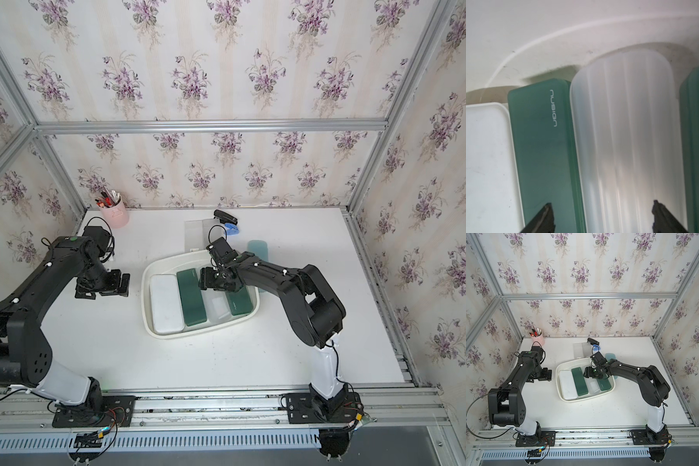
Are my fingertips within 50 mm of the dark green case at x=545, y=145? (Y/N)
N
